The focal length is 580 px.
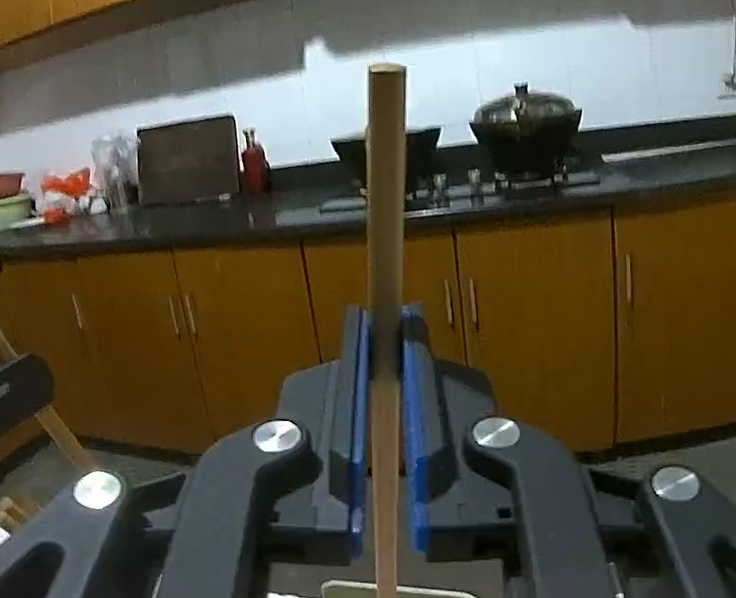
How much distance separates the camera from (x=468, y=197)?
4.618ft

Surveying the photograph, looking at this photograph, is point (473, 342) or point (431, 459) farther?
point (473, 342)

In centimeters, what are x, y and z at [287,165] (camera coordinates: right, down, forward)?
(-28.3, -46.0, 197.0)

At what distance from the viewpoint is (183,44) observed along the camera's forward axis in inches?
75.80

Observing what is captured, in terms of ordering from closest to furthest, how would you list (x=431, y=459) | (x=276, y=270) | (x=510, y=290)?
(x=431, y=459) < (x=510, y=290) < (x=276, y=270)

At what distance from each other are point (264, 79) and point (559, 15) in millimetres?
1034

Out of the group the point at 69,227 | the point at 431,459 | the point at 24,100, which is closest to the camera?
the point at 431,459

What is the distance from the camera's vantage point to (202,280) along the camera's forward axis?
1.532 meters

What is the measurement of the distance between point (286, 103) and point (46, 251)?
0.955 metres

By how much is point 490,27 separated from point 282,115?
77.1 centimetres

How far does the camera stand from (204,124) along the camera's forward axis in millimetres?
1955

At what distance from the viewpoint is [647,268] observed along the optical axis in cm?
128.1

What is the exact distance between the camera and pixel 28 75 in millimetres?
2122

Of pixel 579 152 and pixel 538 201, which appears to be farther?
pixel 579 152

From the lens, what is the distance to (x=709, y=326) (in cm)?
129.4

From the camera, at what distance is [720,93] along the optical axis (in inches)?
62.37

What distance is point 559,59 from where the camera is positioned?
65.91 inches

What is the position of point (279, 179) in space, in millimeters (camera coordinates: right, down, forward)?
(-309, -411, 1977)

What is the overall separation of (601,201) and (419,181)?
52.1 cm

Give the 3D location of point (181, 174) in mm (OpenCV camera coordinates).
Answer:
(-681, -432, 1999)

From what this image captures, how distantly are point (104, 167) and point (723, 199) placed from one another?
2.047 metres

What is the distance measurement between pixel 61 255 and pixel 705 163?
1.896m

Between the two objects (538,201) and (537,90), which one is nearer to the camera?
(538,201)
